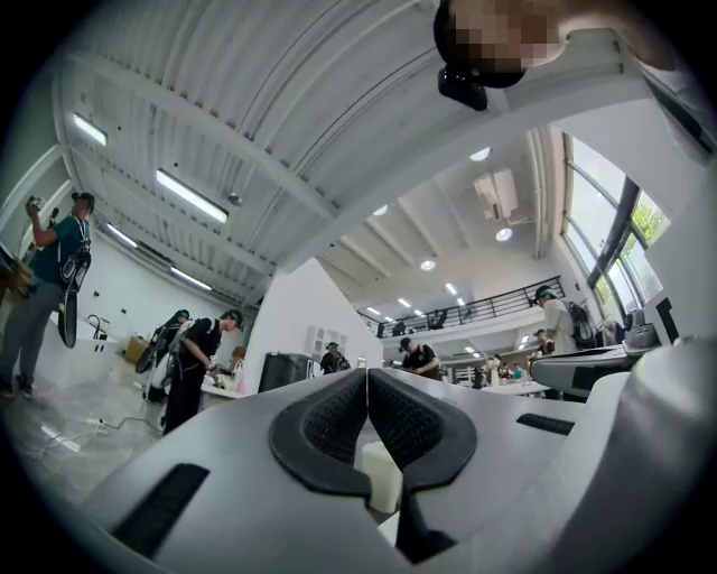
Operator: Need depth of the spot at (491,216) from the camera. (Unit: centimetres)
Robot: 408.7
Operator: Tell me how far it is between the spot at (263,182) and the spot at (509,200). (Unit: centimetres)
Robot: 578.4
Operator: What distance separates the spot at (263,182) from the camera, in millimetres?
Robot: 1617
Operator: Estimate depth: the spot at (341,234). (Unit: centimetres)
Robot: 194.7
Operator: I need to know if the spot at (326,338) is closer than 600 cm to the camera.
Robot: yes
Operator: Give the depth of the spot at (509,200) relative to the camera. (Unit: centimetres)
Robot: 361.5
